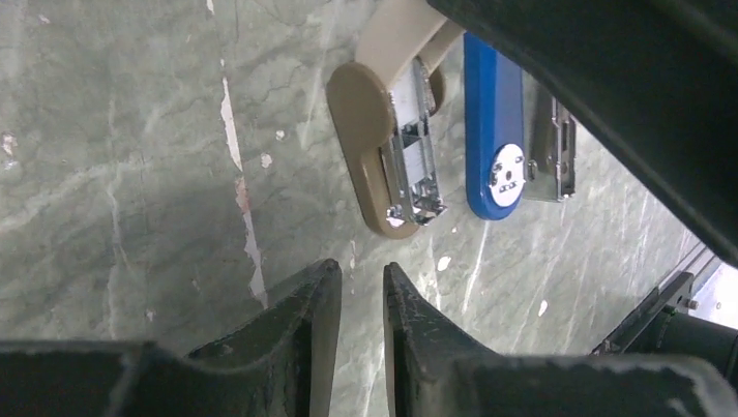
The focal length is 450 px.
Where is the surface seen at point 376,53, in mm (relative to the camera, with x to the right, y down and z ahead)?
(2, -42, 121)

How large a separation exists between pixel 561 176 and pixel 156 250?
0.482 feet

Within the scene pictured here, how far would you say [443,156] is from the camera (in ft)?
0.600

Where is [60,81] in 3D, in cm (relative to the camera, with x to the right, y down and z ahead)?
(-6.6, -2.7, 9.7)

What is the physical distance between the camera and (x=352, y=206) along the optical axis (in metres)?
0.156

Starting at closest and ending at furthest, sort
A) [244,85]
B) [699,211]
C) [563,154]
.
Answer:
[699,211] < [244,85] < [563,154]

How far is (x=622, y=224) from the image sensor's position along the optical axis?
1.075 ft

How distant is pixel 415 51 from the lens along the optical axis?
11.2 centimetres

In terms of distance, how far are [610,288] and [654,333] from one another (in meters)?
0.107

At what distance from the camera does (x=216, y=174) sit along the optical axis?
123mm

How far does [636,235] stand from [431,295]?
0.248 meters

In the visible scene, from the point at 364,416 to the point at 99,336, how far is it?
0.107 m

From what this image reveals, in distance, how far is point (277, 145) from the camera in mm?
134

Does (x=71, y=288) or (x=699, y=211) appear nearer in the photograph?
(x=699, y=211)

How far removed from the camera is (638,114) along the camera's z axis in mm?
75

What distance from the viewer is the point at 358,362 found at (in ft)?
0.560

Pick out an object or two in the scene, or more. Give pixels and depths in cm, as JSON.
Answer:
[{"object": "stapler", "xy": [493, 112], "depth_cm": 18.5}]
